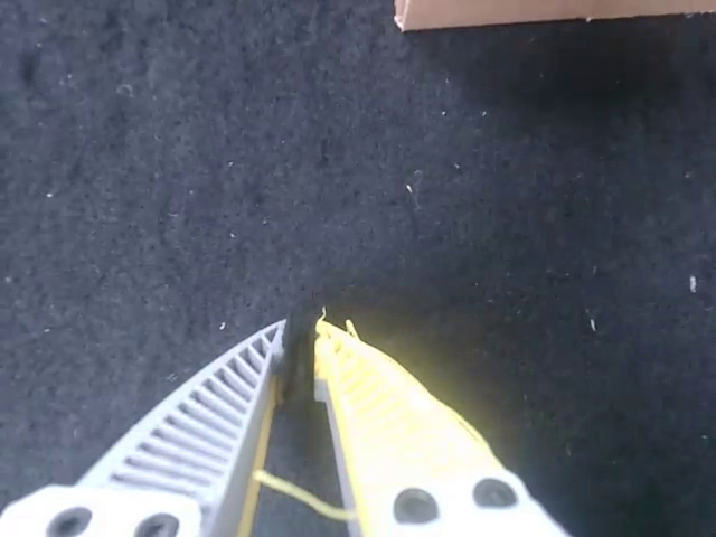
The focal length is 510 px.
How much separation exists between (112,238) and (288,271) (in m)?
0.047

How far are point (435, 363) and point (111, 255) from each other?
3.52 inches

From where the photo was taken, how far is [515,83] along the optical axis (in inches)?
5.40

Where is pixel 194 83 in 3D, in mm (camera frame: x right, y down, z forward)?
(-40, -48, 137)

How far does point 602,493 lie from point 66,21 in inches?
7.40

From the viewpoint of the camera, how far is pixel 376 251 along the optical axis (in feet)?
0.441

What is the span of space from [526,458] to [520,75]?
10.0 centimetres

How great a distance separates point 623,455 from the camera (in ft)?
0.429

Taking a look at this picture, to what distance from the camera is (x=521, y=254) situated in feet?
0.436

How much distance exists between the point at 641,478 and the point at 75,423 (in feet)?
0.479

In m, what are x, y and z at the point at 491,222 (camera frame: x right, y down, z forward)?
(0.039, -0.010, 0.135)

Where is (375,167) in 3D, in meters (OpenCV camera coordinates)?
(0.008, -0.025, 0.136)

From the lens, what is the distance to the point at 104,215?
13.5 cm

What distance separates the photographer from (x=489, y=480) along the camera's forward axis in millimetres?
74

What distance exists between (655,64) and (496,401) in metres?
0.098

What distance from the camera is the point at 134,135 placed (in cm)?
13.7

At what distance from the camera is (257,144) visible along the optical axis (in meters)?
0.136

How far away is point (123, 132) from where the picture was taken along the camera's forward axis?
136mm
